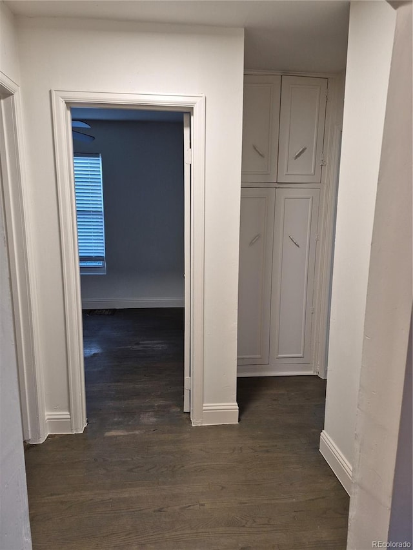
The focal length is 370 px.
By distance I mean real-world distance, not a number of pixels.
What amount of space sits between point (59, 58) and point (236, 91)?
1013 millimetres

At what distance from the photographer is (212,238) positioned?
2.36m

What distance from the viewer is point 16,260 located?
7.04 feet

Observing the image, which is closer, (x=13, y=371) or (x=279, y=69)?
(x=13, y=371)

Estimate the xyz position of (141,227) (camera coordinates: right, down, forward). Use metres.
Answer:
(-0.93, -0.67, 5.34)

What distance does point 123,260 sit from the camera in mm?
5379

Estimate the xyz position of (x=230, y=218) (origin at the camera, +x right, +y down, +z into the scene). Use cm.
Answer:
(15, -35, 235)

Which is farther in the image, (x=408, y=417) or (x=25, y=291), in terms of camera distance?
(x=25, y=291)

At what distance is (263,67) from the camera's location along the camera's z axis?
2811 mm

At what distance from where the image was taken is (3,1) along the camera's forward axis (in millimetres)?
1833

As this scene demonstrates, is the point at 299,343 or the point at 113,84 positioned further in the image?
the point at 299,343

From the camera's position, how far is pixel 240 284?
10.3 feet

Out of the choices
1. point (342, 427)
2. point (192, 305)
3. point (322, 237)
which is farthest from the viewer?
point (322, 237)

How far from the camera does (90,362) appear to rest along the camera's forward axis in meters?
3.54

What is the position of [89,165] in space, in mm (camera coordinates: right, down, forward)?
(-1602, -1500, 5117)

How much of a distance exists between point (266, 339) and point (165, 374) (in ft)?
3.09

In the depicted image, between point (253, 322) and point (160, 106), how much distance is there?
72.4 inches

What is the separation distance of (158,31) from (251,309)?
208 centimetres

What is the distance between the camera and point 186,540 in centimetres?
166

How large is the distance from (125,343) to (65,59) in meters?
2.75

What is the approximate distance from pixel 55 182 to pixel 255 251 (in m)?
1.62

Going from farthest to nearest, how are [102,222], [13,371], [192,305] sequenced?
[102,222]
[192,305]
[13,371]

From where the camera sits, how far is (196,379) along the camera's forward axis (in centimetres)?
250
